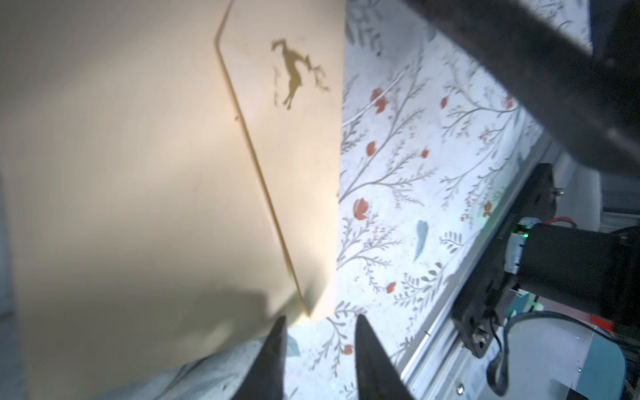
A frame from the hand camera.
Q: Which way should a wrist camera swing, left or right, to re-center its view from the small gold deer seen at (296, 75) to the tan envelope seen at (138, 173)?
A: Left.
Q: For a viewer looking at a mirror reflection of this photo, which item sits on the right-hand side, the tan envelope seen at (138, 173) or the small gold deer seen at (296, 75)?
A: The tan envelope.
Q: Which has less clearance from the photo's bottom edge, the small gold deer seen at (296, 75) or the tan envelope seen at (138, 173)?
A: The tan envelope.
